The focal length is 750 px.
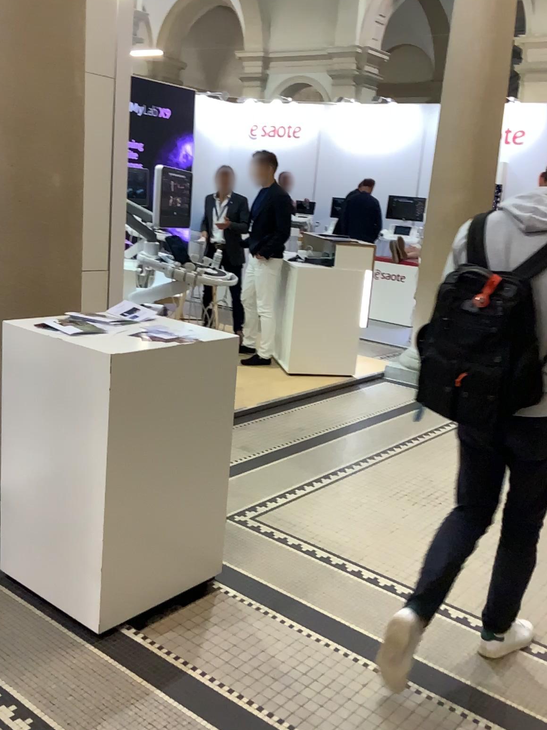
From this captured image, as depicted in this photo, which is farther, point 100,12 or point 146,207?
point 146,207

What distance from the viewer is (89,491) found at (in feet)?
8.22

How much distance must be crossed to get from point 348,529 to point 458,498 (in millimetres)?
1140

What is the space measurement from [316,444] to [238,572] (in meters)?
1.65

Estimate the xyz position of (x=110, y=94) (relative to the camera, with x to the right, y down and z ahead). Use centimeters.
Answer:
(-85, -141, 392)

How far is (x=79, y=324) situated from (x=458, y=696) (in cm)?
181

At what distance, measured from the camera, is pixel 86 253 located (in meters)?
3.97

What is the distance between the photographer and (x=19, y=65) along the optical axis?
9.18ft

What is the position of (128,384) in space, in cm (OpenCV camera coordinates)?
(-47, 6, 246)

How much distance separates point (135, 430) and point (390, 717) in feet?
3.93

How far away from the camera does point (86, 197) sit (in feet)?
12.8

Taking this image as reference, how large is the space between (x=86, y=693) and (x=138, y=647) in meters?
0.27

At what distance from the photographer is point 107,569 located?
8.38 feet

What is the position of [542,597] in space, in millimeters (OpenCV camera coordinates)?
(1115, 961, 3104)

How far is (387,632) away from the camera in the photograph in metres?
2.32

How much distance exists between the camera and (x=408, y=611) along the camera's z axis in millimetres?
2453

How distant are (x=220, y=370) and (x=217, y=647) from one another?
960 millimetres

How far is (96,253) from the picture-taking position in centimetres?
402

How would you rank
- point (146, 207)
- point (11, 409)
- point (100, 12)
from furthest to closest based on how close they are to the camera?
point (146, 207) → point (100, 12) → point (11, 409)

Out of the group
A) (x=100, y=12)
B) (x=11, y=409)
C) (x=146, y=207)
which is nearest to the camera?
(x=11, y=409)

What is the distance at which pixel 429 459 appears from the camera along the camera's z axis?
452 centimetres

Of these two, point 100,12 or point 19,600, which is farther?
point 100,12
